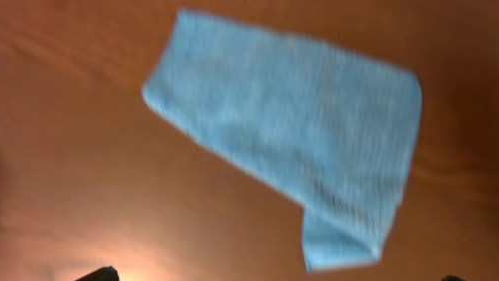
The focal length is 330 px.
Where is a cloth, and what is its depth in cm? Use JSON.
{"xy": [301, 108], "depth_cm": 35.2}
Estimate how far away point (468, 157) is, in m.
0.376
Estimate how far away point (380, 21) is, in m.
0.384
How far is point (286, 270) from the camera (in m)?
0.357
